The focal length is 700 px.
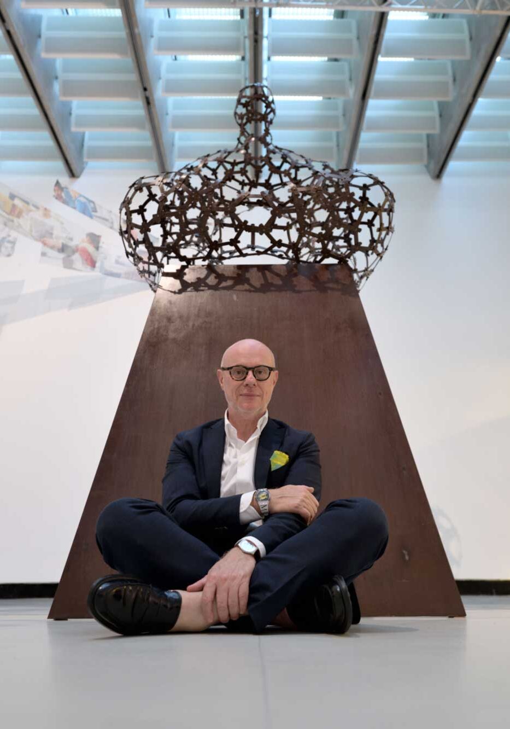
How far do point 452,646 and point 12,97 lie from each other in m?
6.31

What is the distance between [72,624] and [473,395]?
13.7 ft

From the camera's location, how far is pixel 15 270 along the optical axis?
567 centimetres

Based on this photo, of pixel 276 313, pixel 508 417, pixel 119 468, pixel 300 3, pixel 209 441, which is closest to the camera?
pixel 209 441

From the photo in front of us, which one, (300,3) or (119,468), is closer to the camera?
(119,468)

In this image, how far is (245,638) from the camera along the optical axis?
45.9 inches

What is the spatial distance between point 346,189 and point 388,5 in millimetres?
2241

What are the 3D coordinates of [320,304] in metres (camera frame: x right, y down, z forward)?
(0.28, -0.26, 3.03)

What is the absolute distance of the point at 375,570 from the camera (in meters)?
2.19

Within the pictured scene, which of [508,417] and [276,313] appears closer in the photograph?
[276,313]

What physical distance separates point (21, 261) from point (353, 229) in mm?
3587

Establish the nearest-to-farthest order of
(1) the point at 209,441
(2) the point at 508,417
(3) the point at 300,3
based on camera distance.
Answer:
(1) the point at 209,441, (3) the point at 300,3, (2) the point at 508,417

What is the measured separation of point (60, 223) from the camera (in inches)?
225

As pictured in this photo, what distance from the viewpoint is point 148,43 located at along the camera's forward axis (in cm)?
538

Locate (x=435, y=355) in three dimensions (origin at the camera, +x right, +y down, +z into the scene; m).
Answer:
(1.41, -0.07, 5.48)

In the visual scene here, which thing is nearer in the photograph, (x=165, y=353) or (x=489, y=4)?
(x=165, y=353)

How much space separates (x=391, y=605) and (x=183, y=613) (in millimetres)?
1052

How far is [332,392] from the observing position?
2.67m

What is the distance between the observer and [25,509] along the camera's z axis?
4.82 meters

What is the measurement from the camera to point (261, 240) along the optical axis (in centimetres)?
589

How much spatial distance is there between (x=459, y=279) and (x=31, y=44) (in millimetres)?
3809

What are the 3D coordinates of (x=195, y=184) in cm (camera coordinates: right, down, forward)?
(-55, -166, 649)

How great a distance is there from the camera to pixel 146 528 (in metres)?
1.47
